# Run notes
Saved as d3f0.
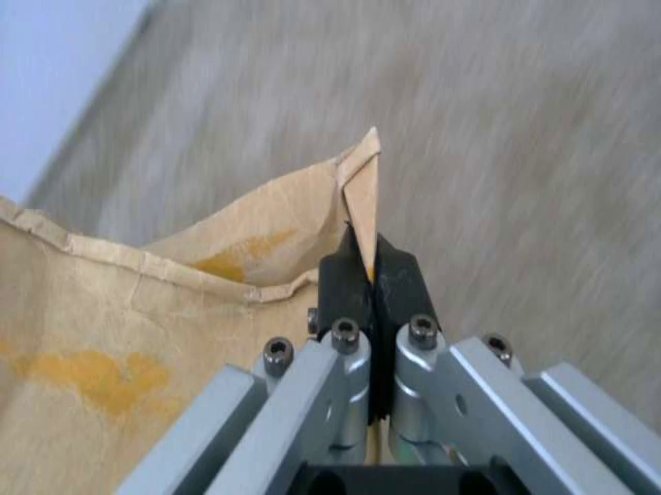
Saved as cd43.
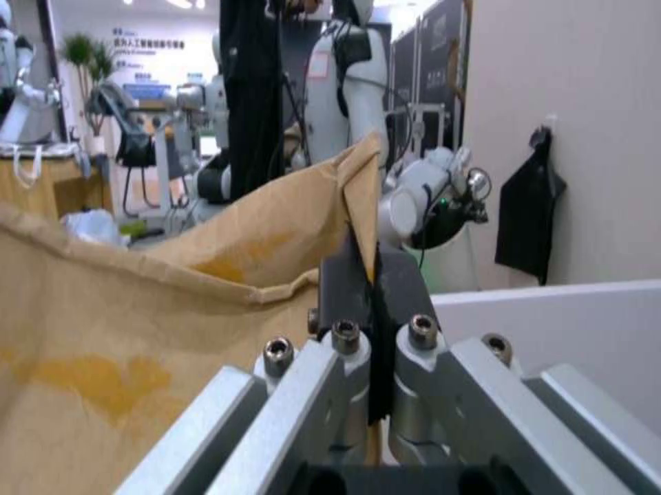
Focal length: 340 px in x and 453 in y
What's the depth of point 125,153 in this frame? 254 cm
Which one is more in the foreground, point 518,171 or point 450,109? point 518,171
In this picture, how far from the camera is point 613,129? 92 cm
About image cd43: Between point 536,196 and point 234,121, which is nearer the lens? point 536,196
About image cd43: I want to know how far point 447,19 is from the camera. 227 cm
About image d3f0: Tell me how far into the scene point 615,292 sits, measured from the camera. 28 cm
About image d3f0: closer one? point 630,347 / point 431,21 point 630,347
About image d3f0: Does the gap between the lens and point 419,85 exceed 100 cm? no
